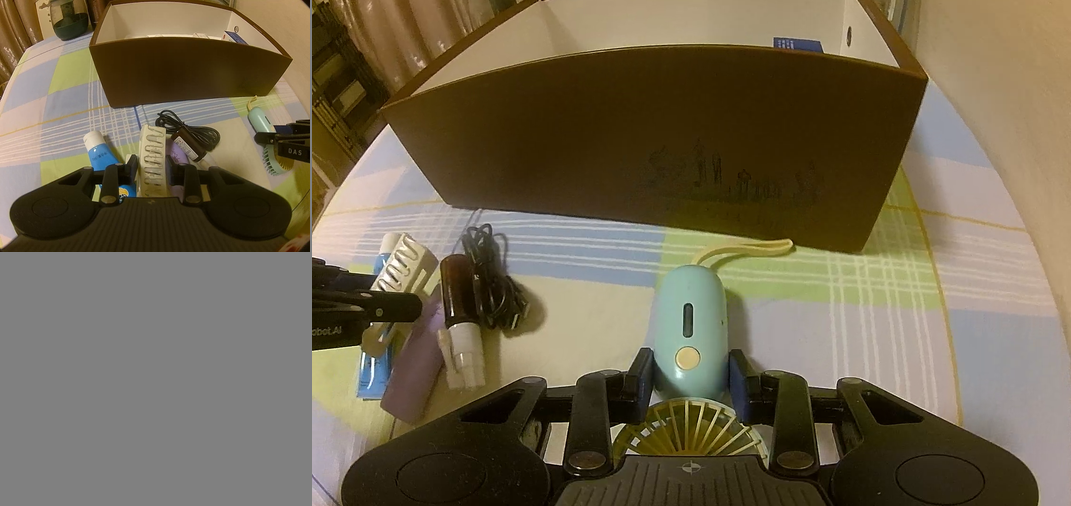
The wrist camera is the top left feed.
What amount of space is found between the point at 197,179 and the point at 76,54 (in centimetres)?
39.2

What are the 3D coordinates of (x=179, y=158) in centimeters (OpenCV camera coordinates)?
(3.4, 4.3, 17.1)

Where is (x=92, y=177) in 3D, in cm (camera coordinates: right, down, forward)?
(-3.9, 3.5, 8.5)

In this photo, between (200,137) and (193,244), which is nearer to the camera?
(193,244)

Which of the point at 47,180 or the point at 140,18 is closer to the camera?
the point at 47,180

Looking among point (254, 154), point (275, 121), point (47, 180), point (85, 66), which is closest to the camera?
point (47, 180)

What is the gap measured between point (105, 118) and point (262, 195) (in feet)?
0.73

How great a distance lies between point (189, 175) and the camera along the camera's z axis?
87mm

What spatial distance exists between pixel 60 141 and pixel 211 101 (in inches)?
10.58

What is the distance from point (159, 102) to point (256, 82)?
190mm

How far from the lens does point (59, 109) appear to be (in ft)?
0.76

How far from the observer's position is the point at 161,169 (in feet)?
0.46

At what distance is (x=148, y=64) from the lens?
0.539 feet

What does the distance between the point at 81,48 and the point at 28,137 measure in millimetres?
270

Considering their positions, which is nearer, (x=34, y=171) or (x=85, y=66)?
(x=34, y=171)

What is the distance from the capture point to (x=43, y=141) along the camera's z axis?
19.9 cm

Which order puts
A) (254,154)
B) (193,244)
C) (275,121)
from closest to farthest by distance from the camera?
(193,244), (254,154), (275,121)

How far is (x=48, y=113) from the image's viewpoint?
22.6 centimetres

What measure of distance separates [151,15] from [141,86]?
0.815 feet

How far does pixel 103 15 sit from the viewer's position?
0.20 meters

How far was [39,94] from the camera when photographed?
24.9cm

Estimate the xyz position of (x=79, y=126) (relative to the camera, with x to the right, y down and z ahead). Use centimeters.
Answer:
(-11.8, 0.5, 21.6)

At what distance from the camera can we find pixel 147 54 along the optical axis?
151mm
